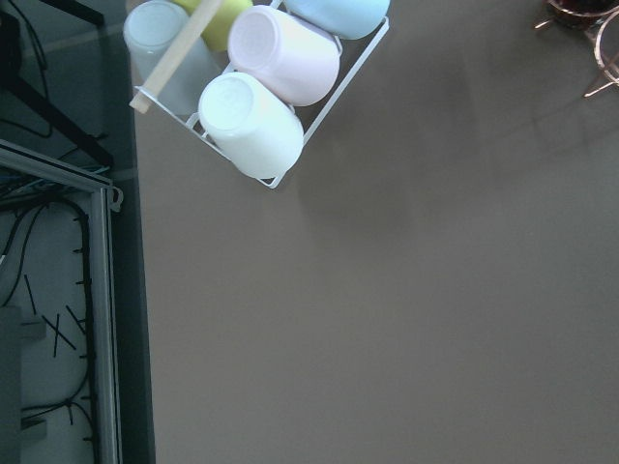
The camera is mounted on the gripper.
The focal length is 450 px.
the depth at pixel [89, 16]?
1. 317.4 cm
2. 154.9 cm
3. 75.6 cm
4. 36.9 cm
2
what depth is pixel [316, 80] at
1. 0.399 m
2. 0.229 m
1
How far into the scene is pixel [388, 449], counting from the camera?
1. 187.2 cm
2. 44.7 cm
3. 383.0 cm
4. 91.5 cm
2
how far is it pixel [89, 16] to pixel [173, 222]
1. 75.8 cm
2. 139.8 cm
2
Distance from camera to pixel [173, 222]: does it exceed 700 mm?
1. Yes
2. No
2
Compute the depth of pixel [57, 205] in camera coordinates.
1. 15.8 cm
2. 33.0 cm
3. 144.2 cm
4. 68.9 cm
3
